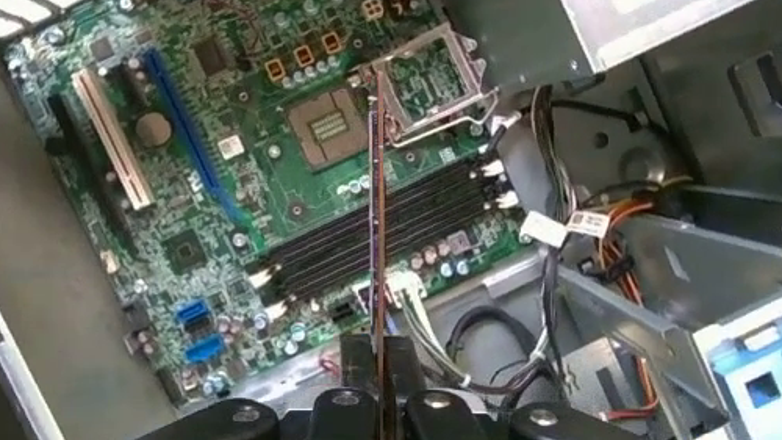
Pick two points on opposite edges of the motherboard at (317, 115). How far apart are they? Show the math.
Actual size ≈ 25.0 cm
Endpoints: (81, 220), (472, 47)
Size in pixels = √((472 − 81)² + (220 − 47)²) = 428 px
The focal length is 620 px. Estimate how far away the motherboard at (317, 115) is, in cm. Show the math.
Depth = focal length × actual size / size in pixels = 620 × 25.0 / 428 = 36.2 cm
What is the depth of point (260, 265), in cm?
36.0
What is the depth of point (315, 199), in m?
0.372
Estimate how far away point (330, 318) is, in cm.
36.5
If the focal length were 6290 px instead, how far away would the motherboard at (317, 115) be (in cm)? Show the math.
Depth = focal length × actual size / size in pixels = 6290 × 25.0 / 428 = 367.4 cm
